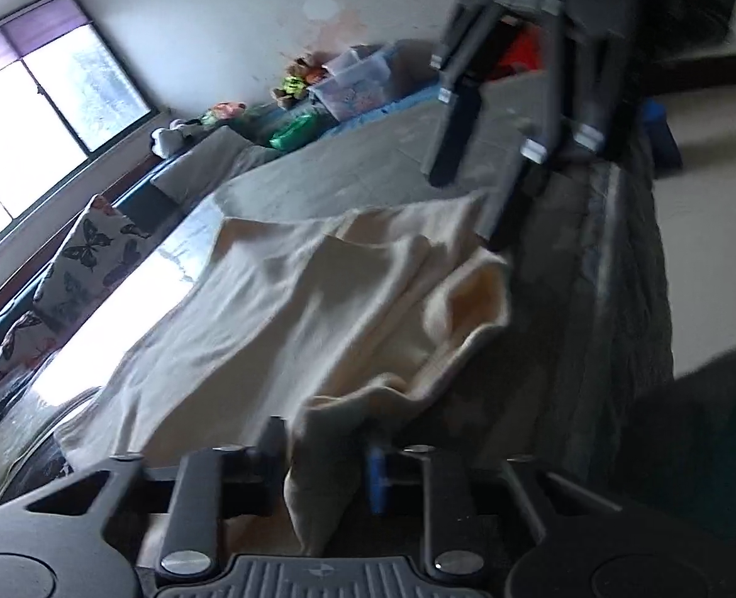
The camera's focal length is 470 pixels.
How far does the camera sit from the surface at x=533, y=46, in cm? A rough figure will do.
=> 150 cm
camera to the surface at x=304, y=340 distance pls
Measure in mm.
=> 228 mm
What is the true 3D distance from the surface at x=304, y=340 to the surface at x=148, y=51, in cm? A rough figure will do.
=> 334 cm
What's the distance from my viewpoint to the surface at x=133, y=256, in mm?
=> 1945 mm
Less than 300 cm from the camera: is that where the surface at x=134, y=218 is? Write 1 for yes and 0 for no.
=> 1
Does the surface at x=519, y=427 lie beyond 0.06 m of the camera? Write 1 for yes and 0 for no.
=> 1
